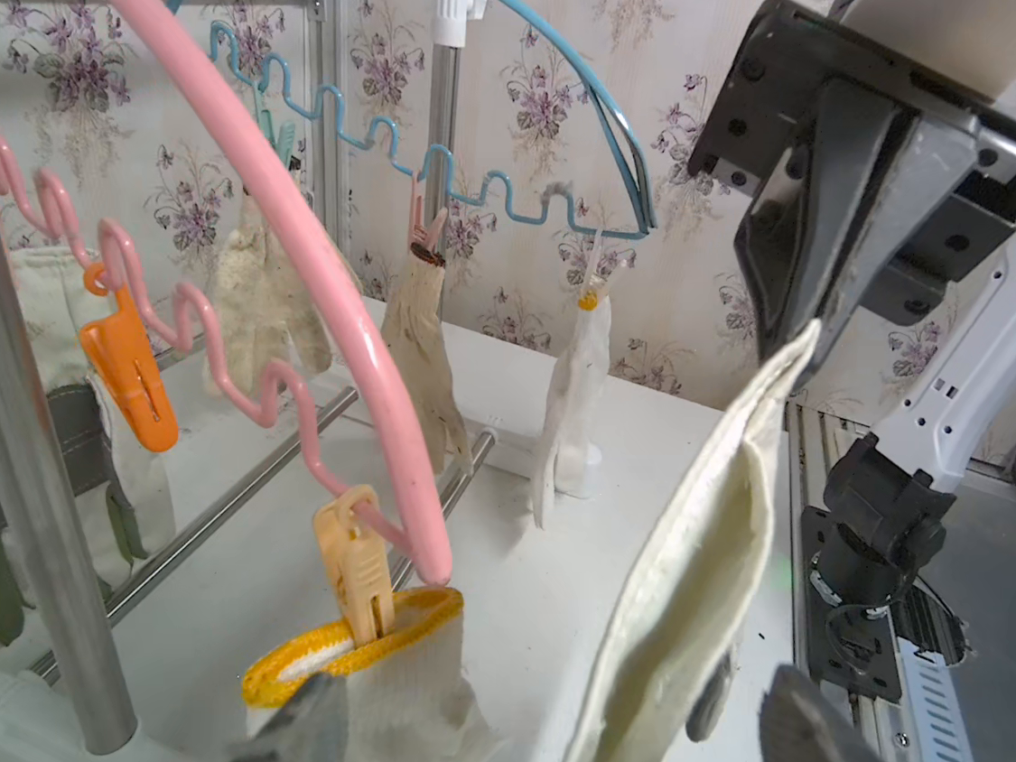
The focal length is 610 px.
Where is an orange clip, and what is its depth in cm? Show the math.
Location: (113, 340)
Opposite edges: (104, 318), (162, 451)
Apparent span = sqrt((162 - 104)^2 + (451 - 318)^2) = 145 px
Actual span: about 6.2 cm
Depth = focal length * actual span / apparent span = 610 * 6.2 / 145 = 26.1 cm
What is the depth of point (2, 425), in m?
0.22
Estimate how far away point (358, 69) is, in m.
0.86
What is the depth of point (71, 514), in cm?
25.5
